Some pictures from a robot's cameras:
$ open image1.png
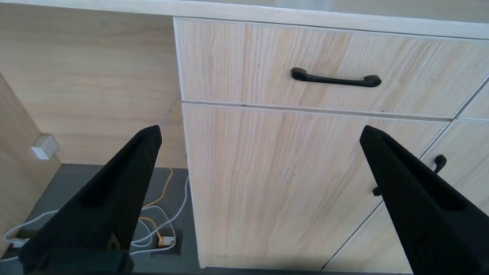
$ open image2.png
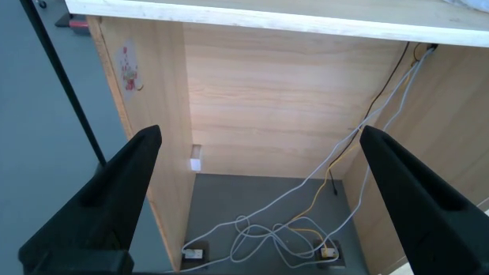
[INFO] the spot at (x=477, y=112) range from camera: 68.9 centimetres.
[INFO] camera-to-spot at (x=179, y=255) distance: 104.1 centimetres.
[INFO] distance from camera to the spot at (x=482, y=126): 67.4 centimetres.
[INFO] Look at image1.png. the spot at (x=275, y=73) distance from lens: 34.5 centimetres.
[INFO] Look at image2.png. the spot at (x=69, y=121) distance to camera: 150.7 centimetres.
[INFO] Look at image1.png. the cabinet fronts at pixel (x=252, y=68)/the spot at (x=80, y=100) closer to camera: The cabinet fronts at pixel (x=252, y=68).
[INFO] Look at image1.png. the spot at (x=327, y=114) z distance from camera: 39.1 centimetres.
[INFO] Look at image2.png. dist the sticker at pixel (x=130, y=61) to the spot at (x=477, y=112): 83.2 centimetres.
